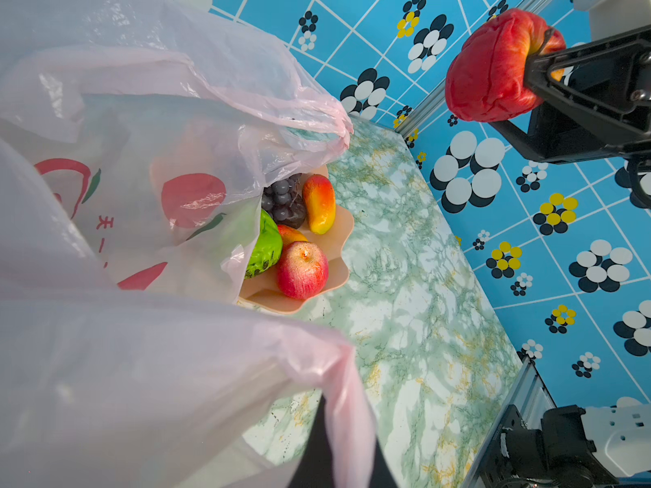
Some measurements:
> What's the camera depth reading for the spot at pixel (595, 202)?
587 millimetres from the camera.
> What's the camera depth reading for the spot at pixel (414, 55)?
654 millimetres from the camera.
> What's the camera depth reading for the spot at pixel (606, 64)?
175 millimetres from the camera.
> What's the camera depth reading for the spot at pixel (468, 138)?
766 millimetres from the camera.
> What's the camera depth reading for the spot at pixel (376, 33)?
565 millimetres from the camera.
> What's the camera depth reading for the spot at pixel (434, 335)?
518 millimetres from the camera.
